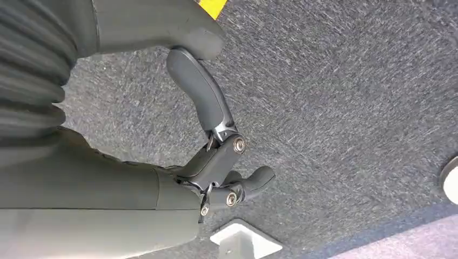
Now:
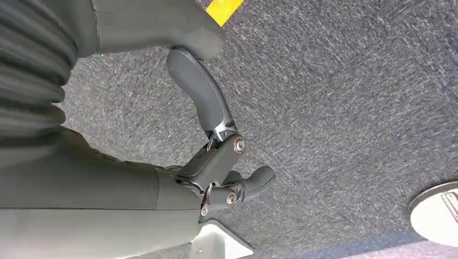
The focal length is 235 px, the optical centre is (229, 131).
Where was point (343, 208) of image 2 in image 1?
[369, 188]
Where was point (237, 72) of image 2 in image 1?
[239, 63]
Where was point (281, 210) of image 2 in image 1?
[304, 199]
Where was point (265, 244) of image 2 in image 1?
[293, 237]
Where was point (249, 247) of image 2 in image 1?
[277, 243]
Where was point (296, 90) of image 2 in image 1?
[301, 72]
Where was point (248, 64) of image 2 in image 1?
[248, 53]
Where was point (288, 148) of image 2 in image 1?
[301, 133]
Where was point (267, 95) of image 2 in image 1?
[272, 81]
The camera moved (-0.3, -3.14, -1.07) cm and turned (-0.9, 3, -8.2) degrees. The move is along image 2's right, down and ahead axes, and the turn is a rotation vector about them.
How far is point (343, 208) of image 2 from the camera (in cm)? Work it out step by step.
Match in image 1: (369, 188)
Lens distortion: small
With the camera's turn undone = (369, 188) rotated by (0.9, -3, 8.2) degrees = (343, 200)
Disparity in y = 200 - 208 = -8 px, too small to triangulate
Depth by eye ~ 86.8 cm
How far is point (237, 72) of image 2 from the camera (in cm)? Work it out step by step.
Match in image 1: (239, 63)
Lens distortion: small
With the camera's turn undone = (239, 63) rotated by (0.9, -3, 8.2) degrees = (237, 60)
Disparity in y = 60 - 72 = -12 px
Pixels from centre = 60 - 131 = -71 px
Depth = (focal length * move down - pixels from centre * move ahead) / disparity = (235 * (-3.14) - (-71) * (-1.07)) / (-12) = (-737.9 - 75.97) / (-12) = -813.87 / (-12) = 67.8 cm
